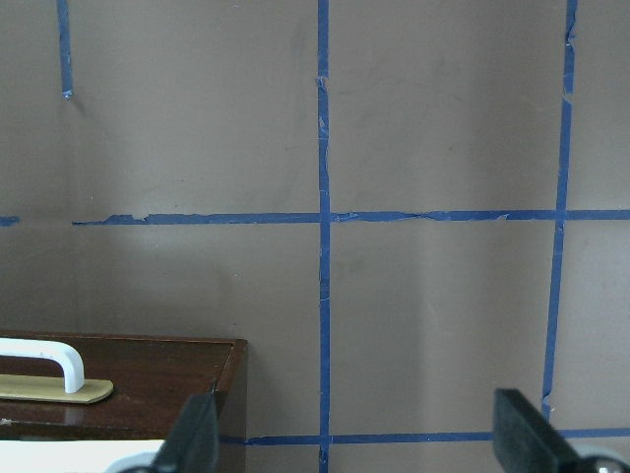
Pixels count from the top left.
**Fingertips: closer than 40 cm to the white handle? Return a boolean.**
True

